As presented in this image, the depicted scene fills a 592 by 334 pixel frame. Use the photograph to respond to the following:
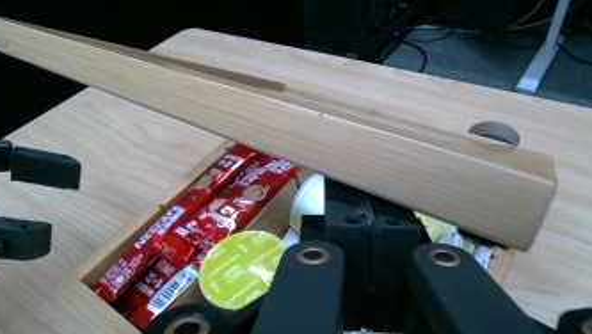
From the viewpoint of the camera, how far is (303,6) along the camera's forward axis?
1550 mm

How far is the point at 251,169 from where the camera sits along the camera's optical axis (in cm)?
30.4

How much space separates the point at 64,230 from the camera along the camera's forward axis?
393mm

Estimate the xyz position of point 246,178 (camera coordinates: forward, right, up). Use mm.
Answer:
(296, -37, -9)

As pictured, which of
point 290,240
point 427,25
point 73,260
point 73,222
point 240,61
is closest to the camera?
point 290,240

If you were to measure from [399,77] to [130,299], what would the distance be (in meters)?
0.39

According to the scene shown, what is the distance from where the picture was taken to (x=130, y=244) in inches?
10.55

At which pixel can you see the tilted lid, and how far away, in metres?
(304, 121), 0.089 metres

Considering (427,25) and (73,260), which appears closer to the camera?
(73,260)

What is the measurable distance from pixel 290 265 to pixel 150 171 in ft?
1.31

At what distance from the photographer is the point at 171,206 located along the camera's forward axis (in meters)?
0.28

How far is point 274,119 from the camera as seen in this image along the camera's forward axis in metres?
0.09

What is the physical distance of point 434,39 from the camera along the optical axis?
5.937 ft

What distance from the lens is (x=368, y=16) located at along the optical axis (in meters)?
1.66

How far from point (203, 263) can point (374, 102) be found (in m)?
0.30

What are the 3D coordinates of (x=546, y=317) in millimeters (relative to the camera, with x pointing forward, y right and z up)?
(246, 171, -102)

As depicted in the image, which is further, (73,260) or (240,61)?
(240,61)

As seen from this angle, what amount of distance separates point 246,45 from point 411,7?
1.47m
